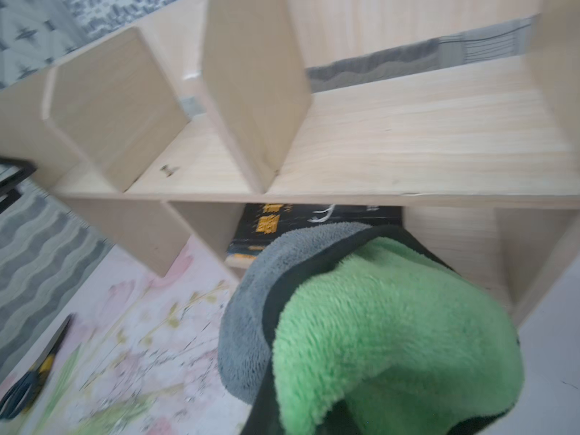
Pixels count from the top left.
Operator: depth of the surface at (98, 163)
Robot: About 25.3 cm
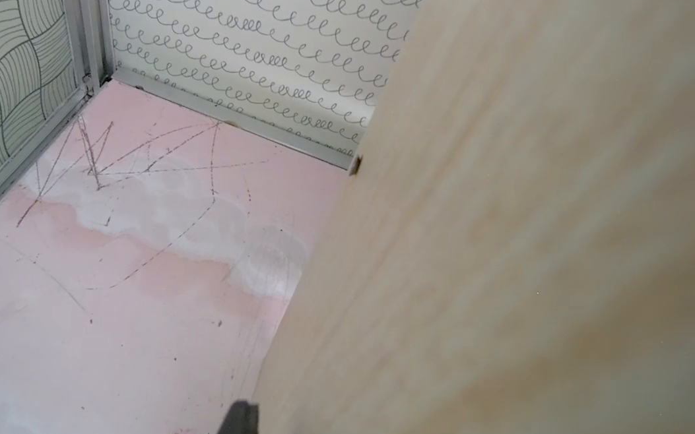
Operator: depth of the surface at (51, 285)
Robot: About 33.0 cm
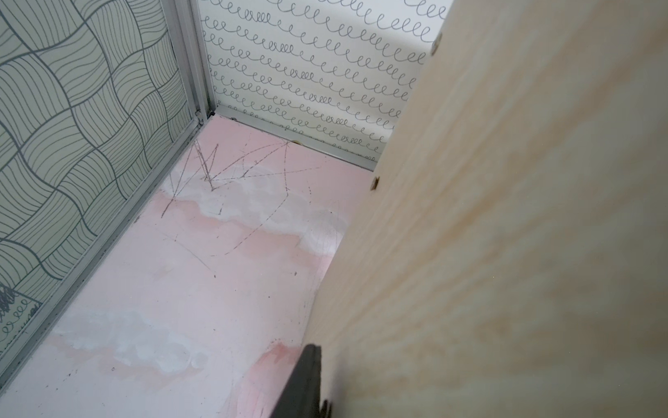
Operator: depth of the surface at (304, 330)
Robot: About 33.0 cm
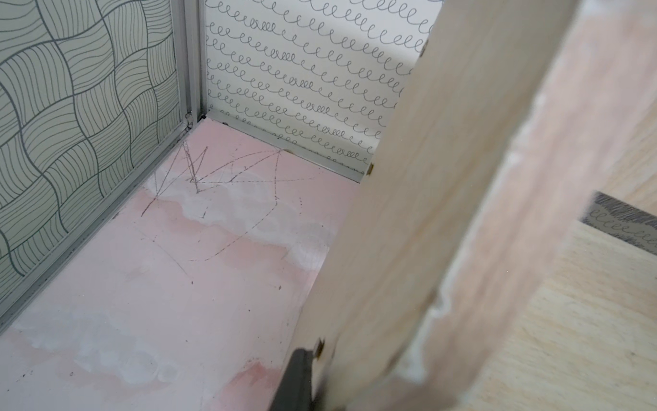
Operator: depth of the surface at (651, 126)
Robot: About 14.4 cm
